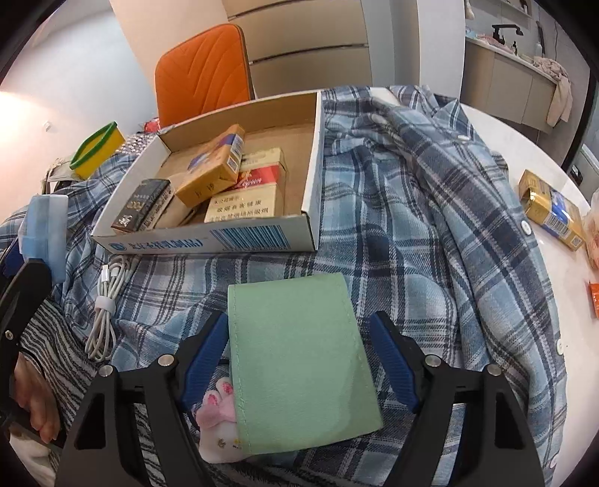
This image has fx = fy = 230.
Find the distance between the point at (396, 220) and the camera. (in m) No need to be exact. Roughly 0.15 m.
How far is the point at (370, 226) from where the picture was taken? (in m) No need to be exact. Roughly 0.15 m.
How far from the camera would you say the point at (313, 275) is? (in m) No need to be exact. Roughly 0.14 m.
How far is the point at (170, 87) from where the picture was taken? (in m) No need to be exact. Roughly 0.41 m.
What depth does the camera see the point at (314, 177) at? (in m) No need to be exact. Roughly 0.14 m.
